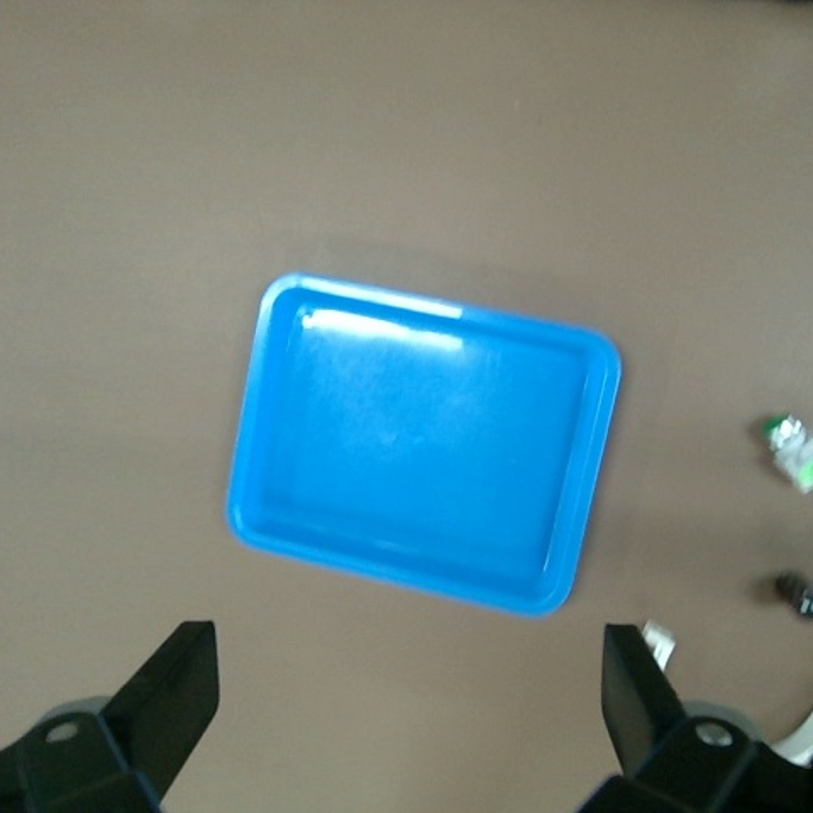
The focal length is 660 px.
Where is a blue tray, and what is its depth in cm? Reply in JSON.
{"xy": [424, 436], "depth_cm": 62.6}
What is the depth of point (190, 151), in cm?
63.4
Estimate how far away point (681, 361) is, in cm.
59.3
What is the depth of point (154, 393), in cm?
65.7
